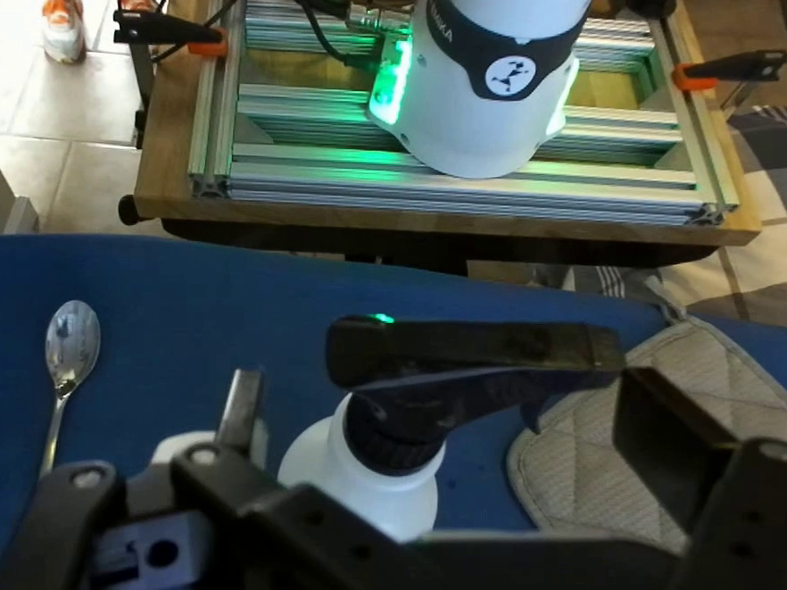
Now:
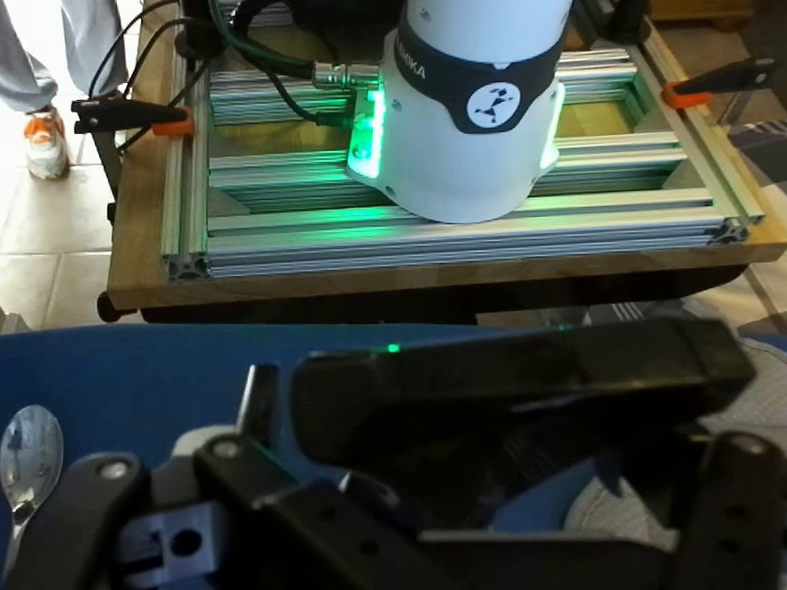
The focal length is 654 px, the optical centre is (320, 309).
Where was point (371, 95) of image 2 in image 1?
[399, 44]
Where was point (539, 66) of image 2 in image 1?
[557, 45]
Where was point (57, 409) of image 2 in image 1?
[96, 306]
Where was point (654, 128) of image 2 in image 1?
[658, 107]
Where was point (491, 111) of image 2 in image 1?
[506, 80]
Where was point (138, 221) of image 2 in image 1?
[166, 135]
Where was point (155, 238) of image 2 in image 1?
[182, 155]
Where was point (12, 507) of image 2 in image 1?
[56, 384]
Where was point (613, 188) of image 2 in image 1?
[610, 160]
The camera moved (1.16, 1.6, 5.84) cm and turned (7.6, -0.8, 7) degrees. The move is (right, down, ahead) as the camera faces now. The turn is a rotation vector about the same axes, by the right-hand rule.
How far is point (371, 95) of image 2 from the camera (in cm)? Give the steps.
In image 1: (399, 44)
Lens distortion: small
Corrected for the turn = (399, 44) rotated by (-7.6, 0.8, -7) degrees = (378, 132)
Shift in y = 132 - 95 = 37 px
Pixels from centre = 132 - 309 = -177 px
Depth = (focal length × move down - pixels from centre × move ahead) / shift = (654 × 1.6 - (-177) × 5.84) / 37 = (1046.4 - (-1033.68)) / 37 = 2080.08 / 37 = 56.2 cm
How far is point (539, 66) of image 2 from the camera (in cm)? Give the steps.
In image 1: (557, 45)
Lens distortion: small
Corrected for the turn = (557, 45) rotated by (-7.6, 0.8, -7) degrees = (529, 114)
Shift in y = 114 - 66 = 48 px
Pixels from centre = 114 - 309 = -195 px
Depth = (focal length × move down - pixels from centre × move ahead) / shift = (654 × 1.6 - (-195) × 5.84) / 48 = (1046.4 - (-1138.8)) / 48 = 2185.2 / 48 = 45.5 cm
